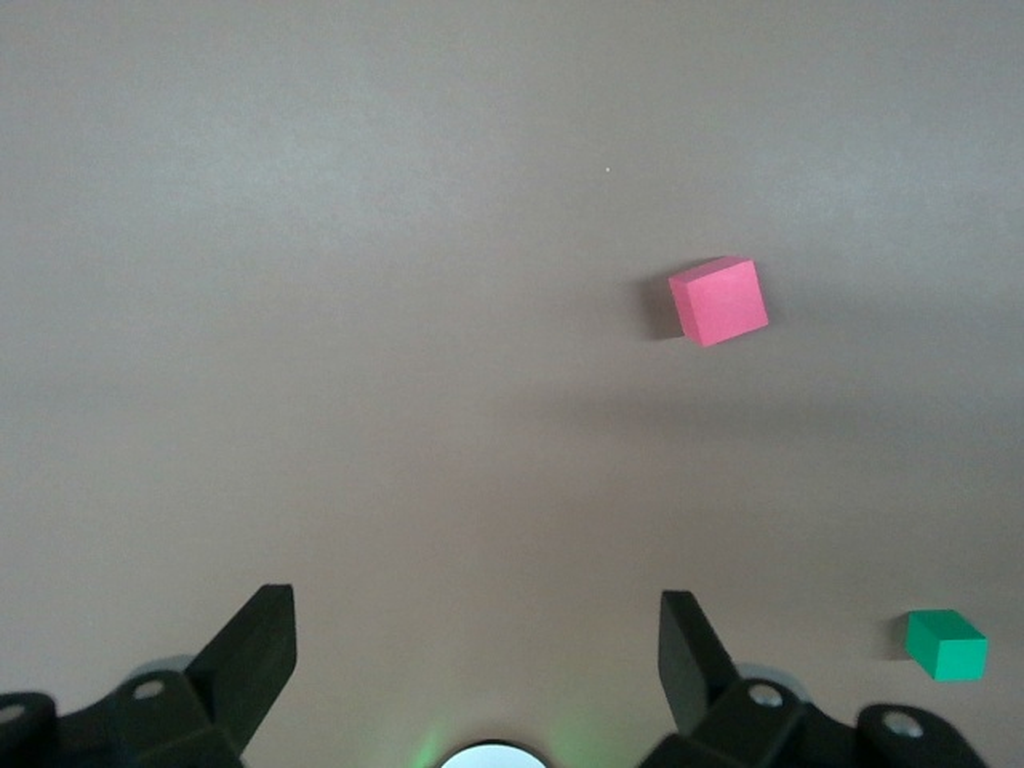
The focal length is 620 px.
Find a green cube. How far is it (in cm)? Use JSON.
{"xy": [948, 647], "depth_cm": 62.9}
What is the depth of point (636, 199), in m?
0.564
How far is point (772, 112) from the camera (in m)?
0.546
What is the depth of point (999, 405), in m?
0.615
